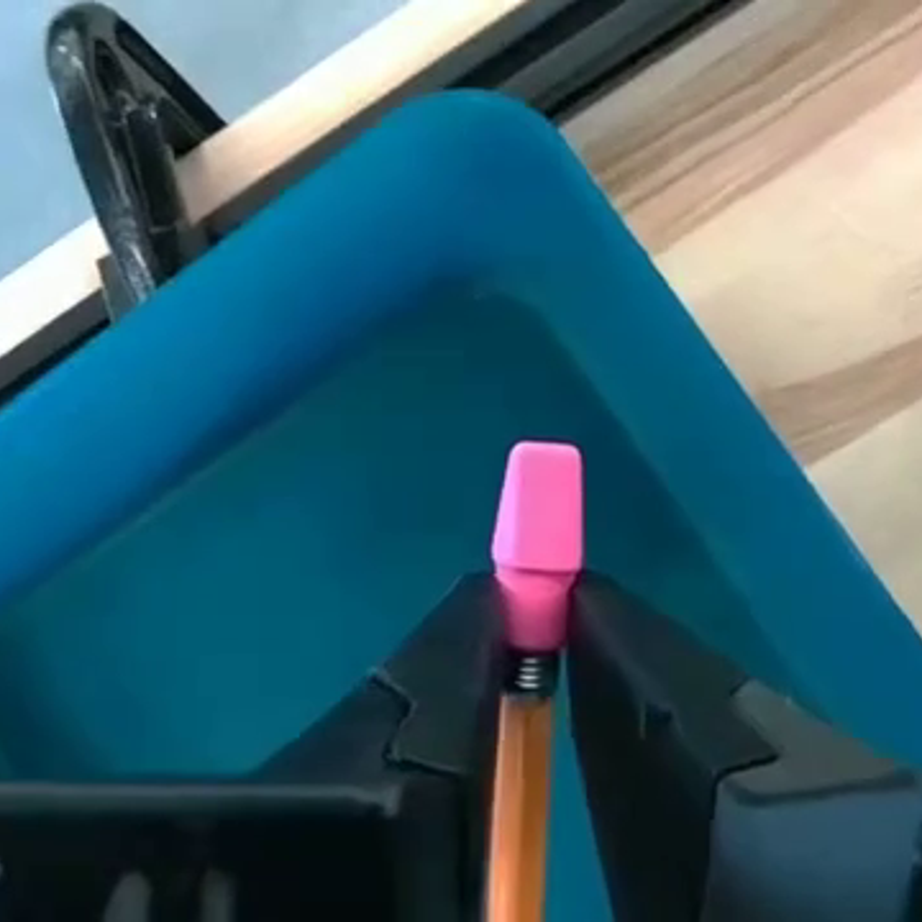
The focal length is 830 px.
Straight-line range from the fingertips to the shaft at pixel <518, 767>: 0.02 meters.
